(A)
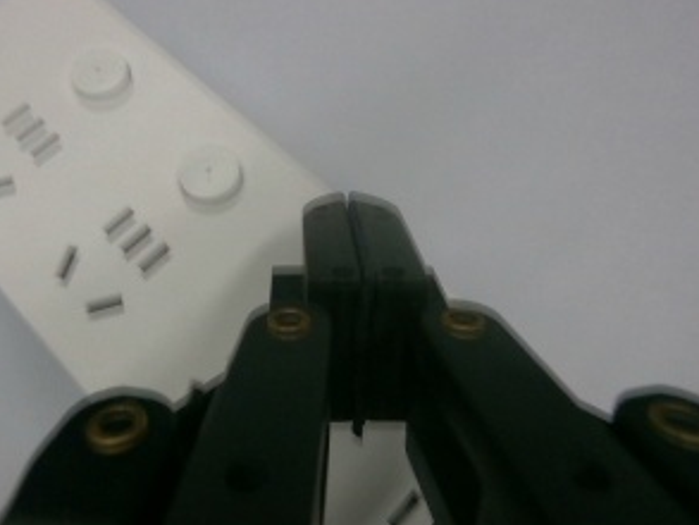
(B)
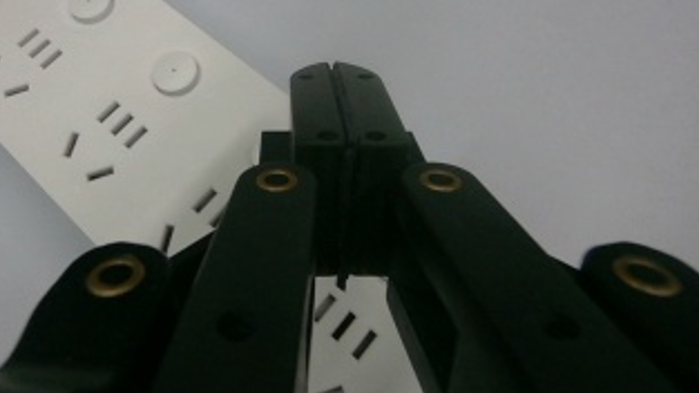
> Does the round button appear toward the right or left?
left
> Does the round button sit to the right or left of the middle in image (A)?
left
